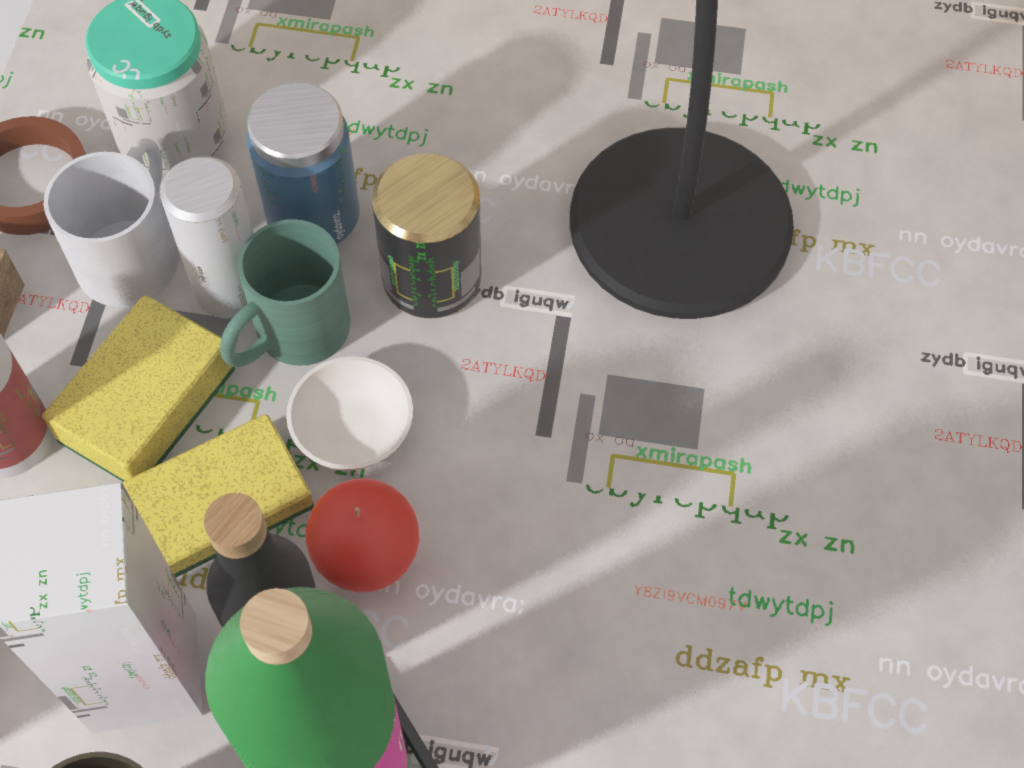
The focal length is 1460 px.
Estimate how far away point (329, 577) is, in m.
0.941
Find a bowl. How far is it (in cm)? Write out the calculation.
Position in the image: (349, 413)
Edge pixels: (287, 413), (412, 413)
Span in pixels = 412 − 287 = 125 px
Real span ≈ 8.7 cm
Distance = focal length × real span ÷ span in pixels = 1460 × 8.7 ÷ 125 = 101.6 cm
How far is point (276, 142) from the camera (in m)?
1.003
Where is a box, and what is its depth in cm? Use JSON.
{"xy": [97, 608], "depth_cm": 74.6}
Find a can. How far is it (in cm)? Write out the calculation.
Position in the image: (209, 230)
Edge pixels: (179, 248), (250, 225)
Span in pixels = √((250 − 179)² + (248 − 225)²) = 75 px
Real span ≈ 5.1 cm
Distance = focal length × real span ÷ span in pixels = 1460 × 5.1 ÷ 75 = 99.3 cm
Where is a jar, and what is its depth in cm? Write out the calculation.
Position in the image: (156, 79)
Edge pixels: (100, 101), (211, 61)
Span in pixels = √((211 − 100)² + (101 − 61)²) = 118 px
Real span ≈ 8.6 cm
Distance = focal length × real span ÷ span in pixels = 1460 × 8.6 ÷ 118 = 106.4 cm
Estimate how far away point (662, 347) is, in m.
1.067
